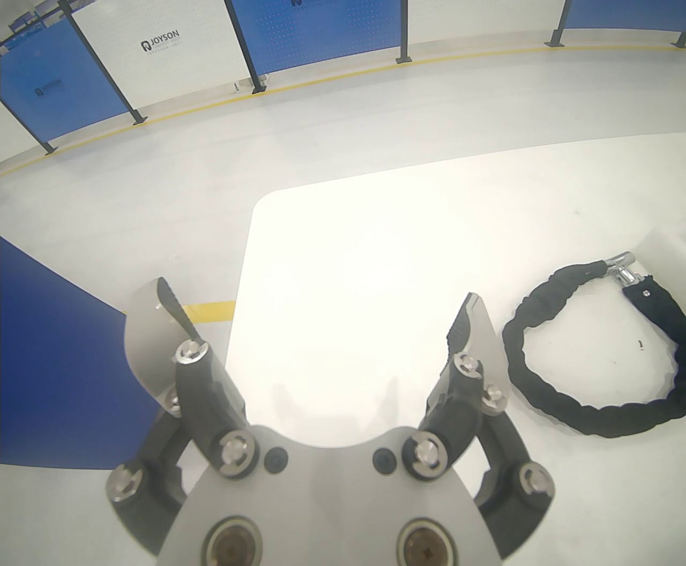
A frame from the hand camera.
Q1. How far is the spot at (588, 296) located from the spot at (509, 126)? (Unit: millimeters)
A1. 1818 millimeters

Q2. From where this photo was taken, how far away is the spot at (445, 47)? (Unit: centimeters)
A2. 233 centimeters

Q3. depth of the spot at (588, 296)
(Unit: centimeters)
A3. 29 centimeters

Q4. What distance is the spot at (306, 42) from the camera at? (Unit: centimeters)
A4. 229 centimeters

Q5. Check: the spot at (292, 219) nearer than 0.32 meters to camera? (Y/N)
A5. N

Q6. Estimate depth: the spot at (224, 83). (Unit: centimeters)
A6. 258 centimeters

